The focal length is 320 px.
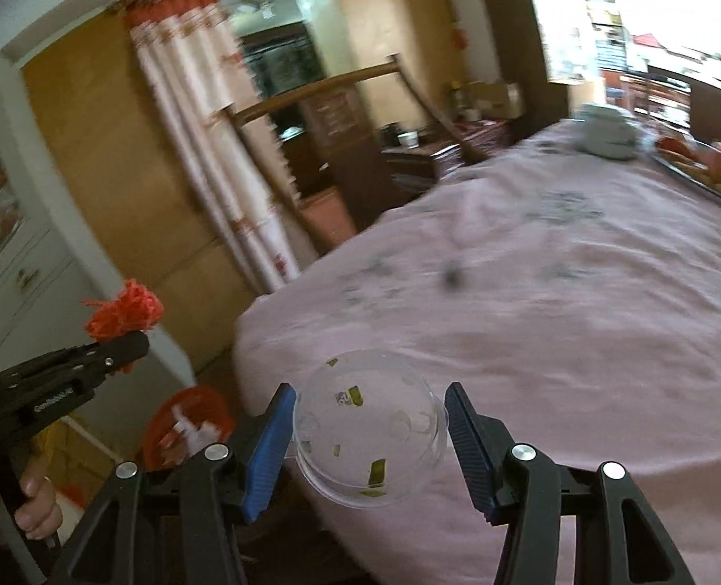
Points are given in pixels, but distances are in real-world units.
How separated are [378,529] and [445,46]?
8.673ft

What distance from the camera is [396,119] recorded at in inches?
73.10

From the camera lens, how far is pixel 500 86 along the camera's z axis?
173.7 cm

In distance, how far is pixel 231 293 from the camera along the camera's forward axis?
1.642 m

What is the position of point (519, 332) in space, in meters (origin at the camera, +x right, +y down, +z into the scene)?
(0.118, 0.029, 0.219)

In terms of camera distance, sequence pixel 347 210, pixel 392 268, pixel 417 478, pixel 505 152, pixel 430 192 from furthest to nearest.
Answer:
pixel 347 210 > pixel 505 152 > pixel 430 192 > pixel 392 268 > pixel 417 478

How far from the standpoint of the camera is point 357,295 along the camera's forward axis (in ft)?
0.940

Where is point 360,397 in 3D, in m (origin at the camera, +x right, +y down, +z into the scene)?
(0.000, 0.041, 0.122)

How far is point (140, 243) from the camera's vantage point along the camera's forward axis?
1.251 metres

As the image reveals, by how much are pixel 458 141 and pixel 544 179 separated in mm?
530

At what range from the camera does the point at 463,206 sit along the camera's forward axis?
13.35 inches

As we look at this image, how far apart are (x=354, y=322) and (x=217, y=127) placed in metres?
1.439

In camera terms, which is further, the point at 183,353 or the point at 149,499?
the point at 183,353

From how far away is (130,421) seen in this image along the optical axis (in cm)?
108.0

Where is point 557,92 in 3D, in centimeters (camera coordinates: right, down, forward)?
(134.2, -141.8, 161.2)

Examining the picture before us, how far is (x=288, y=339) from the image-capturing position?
0.266 m

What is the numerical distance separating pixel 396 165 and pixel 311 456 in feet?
6.296

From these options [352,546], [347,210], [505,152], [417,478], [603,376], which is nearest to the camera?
[417,478]

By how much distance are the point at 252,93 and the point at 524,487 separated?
170.5 cm

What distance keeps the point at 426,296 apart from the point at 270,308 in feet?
0.488

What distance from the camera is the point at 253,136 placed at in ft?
4.634

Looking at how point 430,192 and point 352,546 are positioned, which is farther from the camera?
point 430,192

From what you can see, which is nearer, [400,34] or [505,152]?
[505,152]
